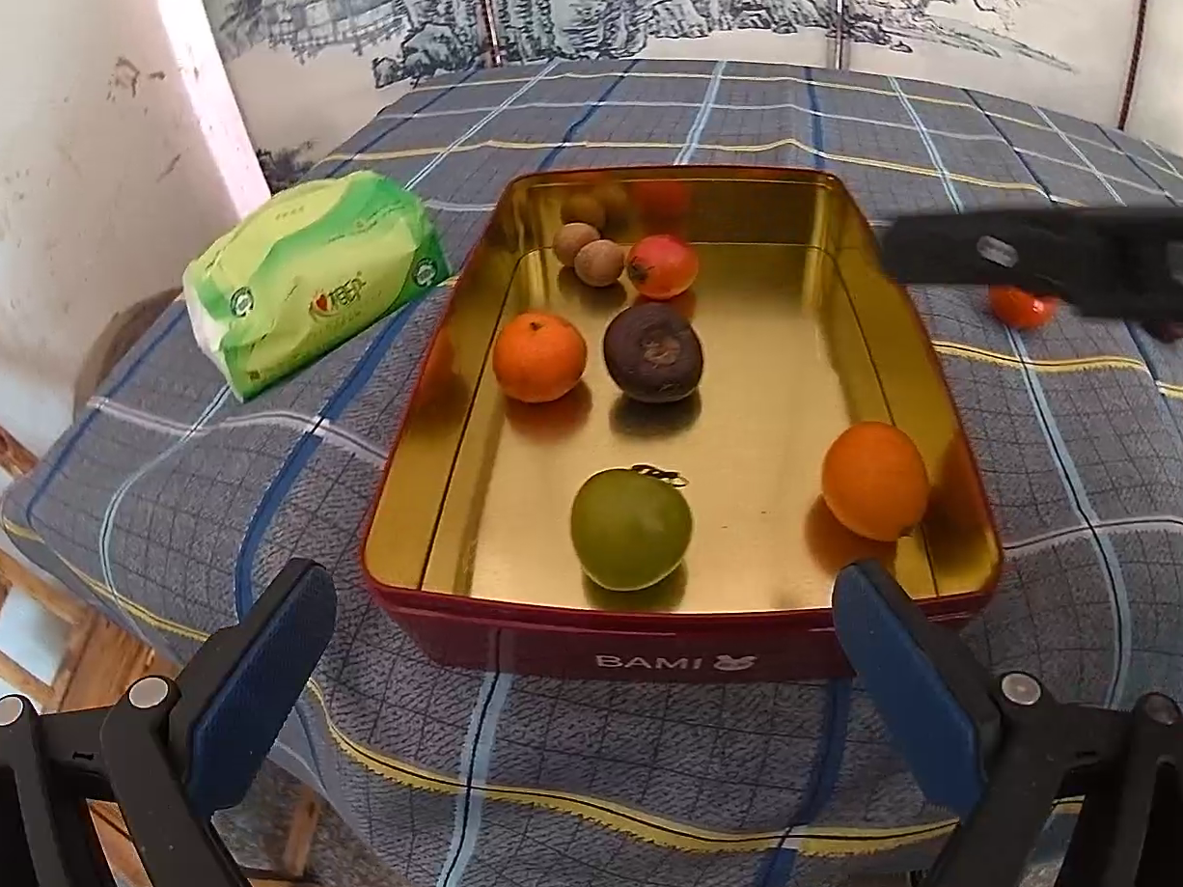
Q1. Please tell me the depth of the green fruit at (628, 517) as seen from the camera. (Unit: inches) Format: JSON
A1. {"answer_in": 7}

Q2. Verify: width of the green fruit at (628, 517) > 1 inch? Format: JSON
A2. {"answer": true}

Q3. Verify: width of the dark brown fruit at (655, 360) > 1 inch? Format: JSON
A3. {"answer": true}

